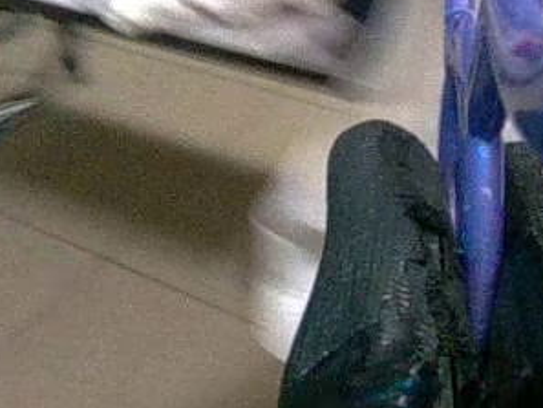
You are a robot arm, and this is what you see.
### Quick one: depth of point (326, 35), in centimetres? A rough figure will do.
49 centimetres.

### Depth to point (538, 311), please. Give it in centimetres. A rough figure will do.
6 centimetres.

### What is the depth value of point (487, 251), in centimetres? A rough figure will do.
7 centimetres.

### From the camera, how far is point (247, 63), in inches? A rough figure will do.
20 inches.

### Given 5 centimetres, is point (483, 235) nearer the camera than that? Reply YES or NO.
NO.

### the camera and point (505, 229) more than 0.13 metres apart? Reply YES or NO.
NO.

